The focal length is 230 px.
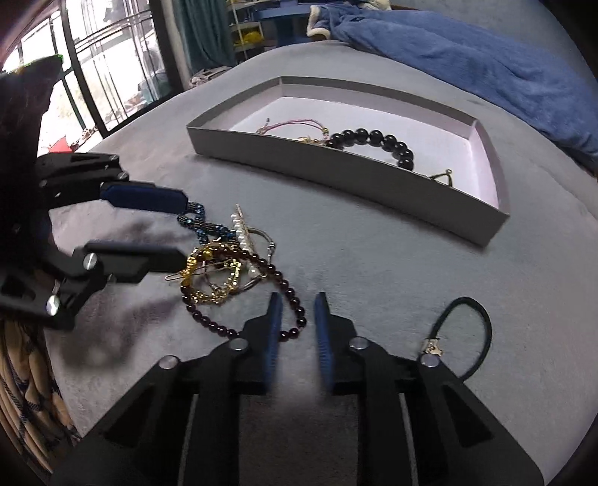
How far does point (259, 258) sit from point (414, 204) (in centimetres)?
10.9

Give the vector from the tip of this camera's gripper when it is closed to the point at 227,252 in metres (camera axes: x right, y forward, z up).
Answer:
(-0.042, 0.001, 0.032)

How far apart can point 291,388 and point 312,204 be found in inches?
4.74

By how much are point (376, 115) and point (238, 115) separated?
0.582 ft

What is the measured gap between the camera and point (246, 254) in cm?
13.3

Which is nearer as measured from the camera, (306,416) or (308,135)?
(306,416)

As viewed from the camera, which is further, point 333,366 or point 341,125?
point 341,125

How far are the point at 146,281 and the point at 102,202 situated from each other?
0.163 metres

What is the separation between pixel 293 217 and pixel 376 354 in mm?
109

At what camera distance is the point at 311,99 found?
291 mm

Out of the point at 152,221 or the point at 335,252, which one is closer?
the point at 335,252

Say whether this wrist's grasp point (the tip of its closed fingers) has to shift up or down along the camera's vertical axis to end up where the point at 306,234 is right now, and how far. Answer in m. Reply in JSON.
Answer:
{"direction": "up", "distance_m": 0.043}

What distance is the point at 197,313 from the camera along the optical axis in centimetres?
11.7

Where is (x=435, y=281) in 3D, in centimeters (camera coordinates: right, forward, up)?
(8.5, 12.1, -2.2)

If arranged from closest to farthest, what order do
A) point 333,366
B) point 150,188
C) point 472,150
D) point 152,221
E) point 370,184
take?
point 333,366, point 150,188, point 370,184, point 152,221, point 472,150

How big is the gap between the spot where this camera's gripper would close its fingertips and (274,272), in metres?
0.025

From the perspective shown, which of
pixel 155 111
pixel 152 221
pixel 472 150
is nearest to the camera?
pixel 152 221

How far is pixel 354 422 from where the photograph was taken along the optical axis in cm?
8.1

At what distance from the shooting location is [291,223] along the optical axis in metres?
0.154

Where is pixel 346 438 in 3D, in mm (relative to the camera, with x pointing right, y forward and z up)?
(23, 77, -90)

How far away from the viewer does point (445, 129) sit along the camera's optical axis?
0.740ft

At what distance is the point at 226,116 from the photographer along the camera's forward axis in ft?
0.782

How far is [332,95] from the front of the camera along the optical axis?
27.4cm

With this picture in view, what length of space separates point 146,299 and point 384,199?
0.177m

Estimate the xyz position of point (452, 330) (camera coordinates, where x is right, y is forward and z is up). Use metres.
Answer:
(0.088, 0.102, -0.048)

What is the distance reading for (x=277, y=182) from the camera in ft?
0.591

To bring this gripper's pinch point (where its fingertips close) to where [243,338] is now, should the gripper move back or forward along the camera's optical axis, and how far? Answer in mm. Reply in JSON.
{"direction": "back", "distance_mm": 45}
